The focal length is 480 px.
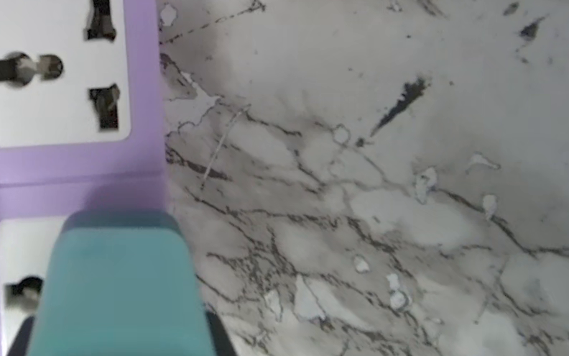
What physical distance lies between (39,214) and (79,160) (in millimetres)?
15

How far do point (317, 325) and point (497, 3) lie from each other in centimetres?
9.2

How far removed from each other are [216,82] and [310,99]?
0.082 feet

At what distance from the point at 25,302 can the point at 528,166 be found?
0.132m

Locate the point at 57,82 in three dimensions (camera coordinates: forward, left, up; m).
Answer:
(0.093, 0.047, 0.018)

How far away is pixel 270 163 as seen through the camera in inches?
5.35

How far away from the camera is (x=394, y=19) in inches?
5.39

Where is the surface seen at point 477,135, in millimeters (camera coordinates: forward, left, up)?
(150, -47, 12)

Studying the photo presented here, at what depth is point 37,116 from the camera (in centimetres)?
9.4

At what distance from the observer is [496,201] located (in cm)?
15.5

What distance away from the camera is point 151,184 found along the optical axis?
0.109 meters

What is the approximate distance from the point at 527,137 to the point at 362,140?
1.67 inches

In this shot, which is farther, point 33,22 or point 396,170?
point 396,170

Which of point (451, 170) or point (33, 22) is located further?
point (451, 170)

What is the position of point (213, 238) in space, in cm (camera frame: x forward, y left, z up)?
(13.6, 2.0, -1.5)

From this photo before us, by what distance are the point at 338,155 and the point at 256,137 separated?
2.2cm

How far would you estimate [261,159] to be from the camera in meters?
0.135

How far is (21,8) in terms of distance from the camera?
0.088 m

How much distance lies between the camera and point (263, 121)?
133 mm

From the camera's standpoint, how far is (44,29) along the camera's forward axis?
9.0cm
